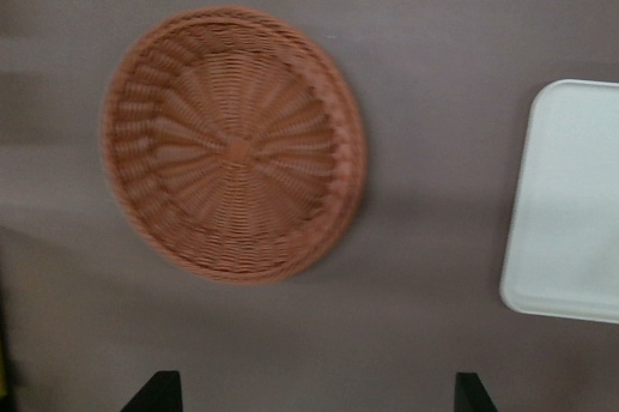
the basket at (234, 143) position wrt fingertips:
Left by 125 millimetres, up by 89 millimetres and forward by 386 millimetres
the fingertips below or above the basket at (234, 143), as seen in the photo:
Below
